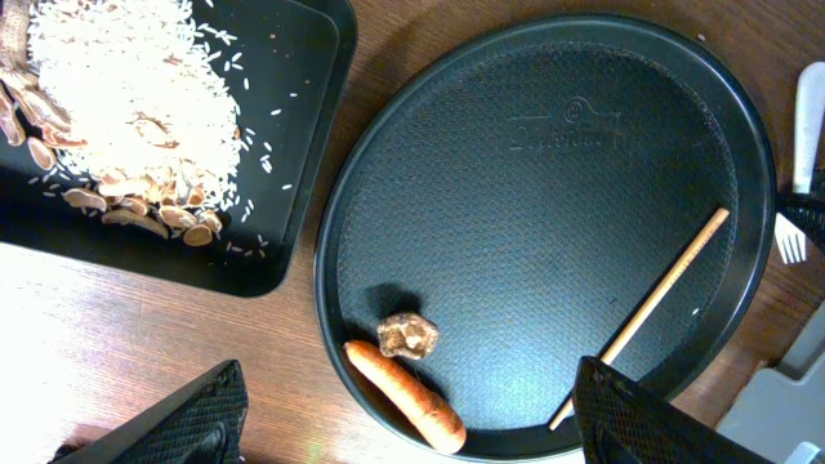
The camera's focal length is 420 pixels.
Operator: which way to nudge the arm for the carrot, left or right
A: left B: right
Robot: B
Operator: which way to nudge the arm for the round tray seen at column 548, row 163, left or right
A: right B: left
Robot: A
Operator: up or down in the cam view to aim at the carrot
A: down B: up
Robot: A
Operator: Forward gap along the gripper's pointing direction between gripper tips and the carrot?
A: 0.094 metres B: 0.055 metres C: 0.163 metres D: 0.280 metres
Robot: C
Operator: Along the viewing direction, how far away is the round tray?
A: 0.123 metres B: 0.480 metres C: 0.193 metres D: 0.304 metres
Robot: D
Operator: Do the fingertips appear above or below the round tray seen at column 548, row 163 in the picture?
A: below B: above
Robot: A
